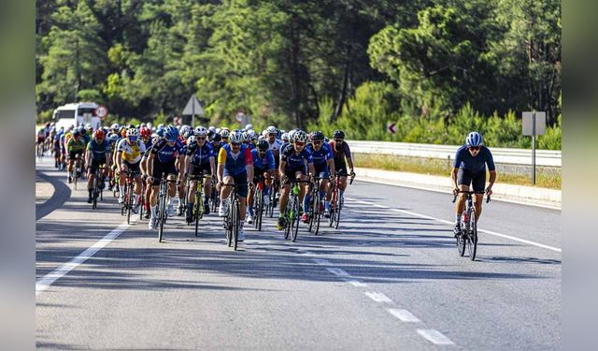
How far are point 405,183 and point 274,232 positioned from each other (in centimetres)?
2284

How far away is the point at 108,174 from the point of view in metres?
34.0

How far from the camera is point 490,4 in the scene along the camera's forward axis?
2758 inches

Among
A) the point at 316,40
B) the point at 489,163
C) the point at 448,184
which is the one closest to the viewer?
the point at 489,163

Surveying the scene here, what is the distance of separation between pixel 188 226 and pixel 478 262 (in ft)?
25.7

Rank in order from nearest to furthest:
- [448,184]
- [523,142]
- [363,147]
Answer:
[448,184]
[523,142]
[363,147]

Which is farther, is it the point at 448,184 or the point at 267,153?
the point at 448,184

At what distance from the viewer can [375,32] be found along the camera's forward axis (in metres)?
78.4

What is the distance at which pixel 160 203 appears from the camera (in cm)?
2091

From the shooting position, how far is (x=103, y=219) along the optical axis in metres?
25.5

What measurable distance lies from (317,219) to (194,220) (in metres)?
2.94

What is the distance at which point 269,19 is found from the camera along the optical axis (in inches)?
3098

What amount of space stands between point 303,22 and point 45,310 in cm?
6755

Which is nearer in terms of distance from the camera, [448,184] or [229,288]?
[229,288]

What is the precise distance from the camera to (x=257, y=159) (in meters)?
23.1

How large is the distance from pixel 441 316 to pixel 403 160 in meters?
40.0

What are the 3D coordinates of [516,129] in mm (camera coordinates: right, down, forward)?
(9333, -1967, 50469)

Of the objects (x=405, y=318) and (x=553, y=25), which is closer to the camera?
(x=405, y=318)

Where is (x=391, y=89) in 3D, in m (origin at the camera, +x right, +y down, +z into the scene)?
(5.72, -5.29, 72.25)

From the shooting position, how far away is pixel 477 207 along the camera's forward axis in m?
17.7

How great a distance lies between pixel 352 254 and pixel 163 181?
16.4ft

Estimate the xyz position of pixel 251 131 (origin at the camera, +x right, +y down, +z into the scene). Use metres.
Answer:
(-1.15, -1.07, 28.59)

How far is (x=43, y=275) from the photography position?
49.6ft
